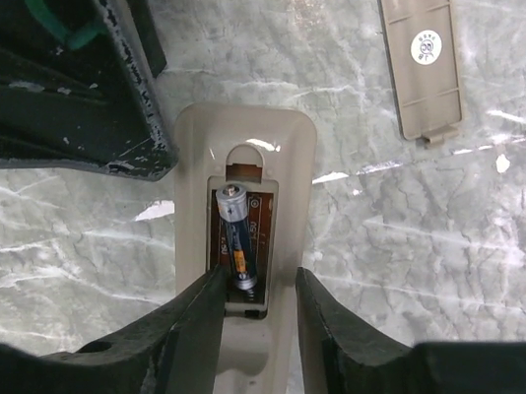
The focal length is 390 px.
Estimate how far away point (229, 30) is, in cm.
13.4
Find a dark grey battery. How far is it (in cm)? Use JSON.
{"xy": [232, 194], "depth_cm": 13.0}
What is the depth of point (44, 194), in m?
0.15
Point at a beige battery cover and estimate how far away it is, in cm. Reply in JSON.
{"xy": [419, 27], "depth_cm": 13.6}
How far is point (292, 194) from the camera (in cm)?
13.8
